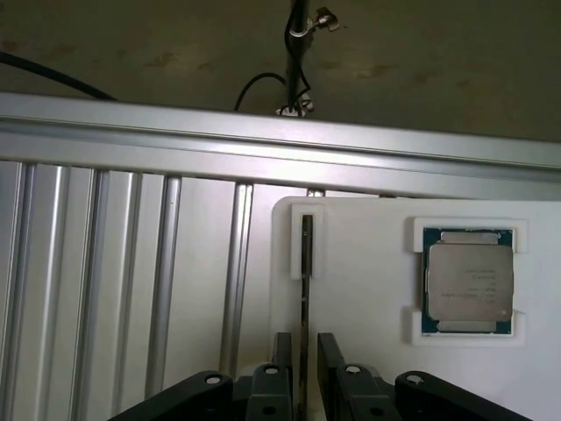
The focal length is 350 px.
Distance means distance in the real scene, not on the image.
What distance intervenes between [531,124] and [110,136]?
1264 millimetres

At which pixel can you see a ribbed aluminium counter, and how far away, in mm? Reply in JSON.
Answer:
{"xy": [105, 281], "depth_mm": 188}

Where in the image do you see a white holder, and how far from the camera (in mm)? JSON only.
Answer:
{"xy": [368, 351], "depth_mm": 181}

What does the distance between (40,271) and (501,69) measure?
131.6cm

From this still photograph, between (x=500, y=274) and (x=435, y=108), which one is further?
(x=435, y=108)

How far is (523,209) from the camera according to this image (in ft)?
0.601

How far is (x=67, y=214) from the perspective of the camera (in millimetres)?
188

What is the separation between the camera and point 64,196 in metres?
0.189

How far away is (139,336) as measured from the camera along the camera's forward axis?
187mm

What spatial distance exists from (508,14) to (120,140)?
135.4 centimetres

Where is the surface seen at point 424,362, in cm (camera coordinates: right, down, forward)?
(7.7, 7.8, 18.1)

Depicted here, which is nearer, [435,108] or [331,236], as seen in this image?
[331,236]

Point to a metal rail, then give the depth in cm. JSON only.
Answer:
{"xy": [263, 140], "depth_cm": 19.1}

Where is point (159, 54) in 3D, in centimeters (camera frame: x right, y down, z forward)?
(-37.9, -50.5, 108.3)

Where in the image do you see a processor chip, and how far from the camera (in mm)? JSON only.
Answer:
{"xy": [468, 279], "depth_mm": 169}

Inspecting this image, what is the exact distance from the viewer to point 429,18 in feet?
3.556

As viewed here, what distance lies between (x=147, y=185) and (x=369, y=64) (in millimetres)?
1055

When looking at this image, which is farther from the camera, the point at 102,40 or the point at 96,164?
the point at 102,40

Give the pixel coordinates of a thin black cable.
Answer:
(289,49)

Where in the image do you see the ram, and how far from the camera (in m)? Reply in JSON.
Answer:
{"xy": [308, 254], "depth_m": 0.159}

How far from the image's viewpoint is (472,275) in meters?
0.169

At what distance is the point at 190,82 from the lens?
1.076 m

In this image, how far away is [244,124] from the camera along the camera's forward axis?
0.626 ft
